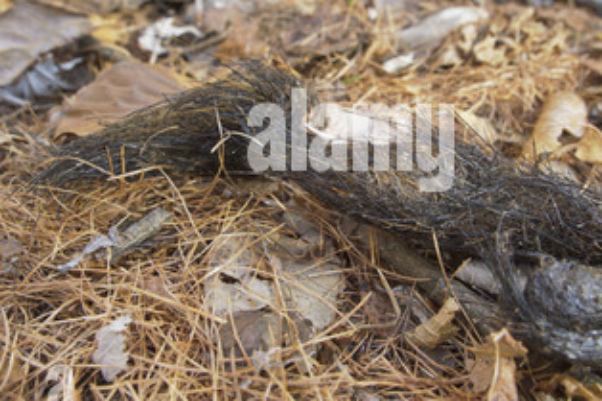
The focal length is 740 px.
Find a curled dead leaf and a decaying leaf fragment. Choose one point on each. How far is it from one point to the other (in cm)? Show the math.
Curled dead leaf: at (115, 96), depth ≈ 35.7 cm
Decaying leaf fragment: at (12, 45), depth ≈ 38.4 cm
Offset across the image ≈ 6.9 cm
Depth offset = 38.4 - 35.7 = 2.7 cm
Distance = √(offset across the image² + depth offset²) = √(6.9² + 2.7²) = 7.4 cm
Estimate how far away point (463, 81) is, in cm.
38.7
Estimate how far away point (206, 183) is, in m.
0.337
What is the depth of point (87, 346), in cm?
28.5
